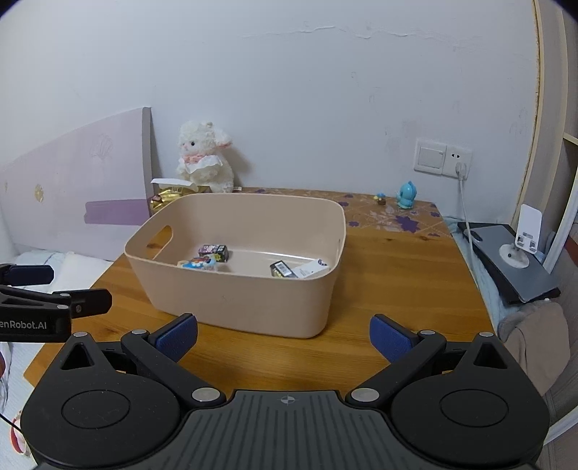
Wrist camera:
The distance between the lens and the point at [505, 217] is 66.3 centimetres.
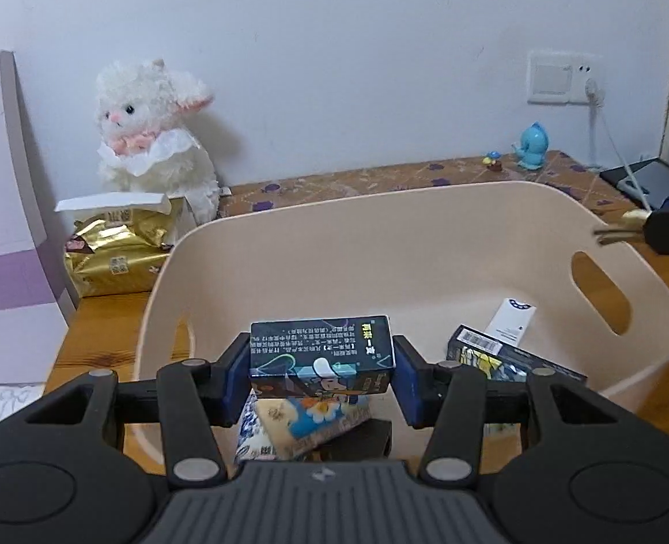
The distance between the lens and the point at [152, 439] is 15.6 centimetres.
